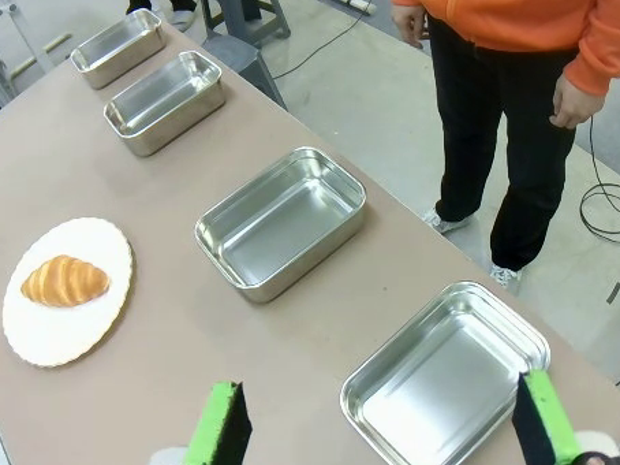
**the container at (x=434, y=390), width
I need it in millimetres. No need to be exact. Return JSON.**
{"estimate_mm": 184}

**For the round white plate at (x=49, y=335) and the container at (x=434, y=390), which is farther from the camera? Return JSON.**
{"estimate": "round white plate"}

